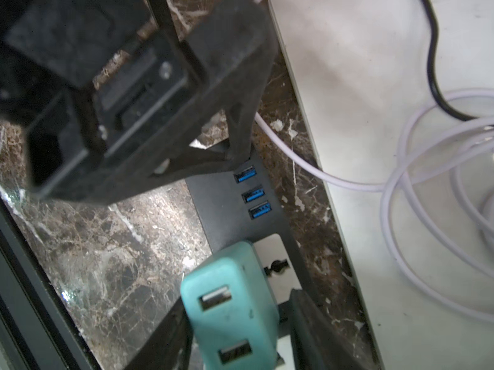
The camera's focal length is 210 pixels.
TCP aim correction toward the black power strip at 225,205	left 11 millimetres, up 21 millimetres
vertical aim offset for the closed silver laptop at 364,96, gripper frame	up 75 millimetres
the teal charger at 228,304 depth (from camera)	74 millimetres
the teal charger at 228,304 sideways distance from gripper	left 5 millimetres
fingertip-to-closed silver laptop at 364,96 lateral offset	right 78 millimetres
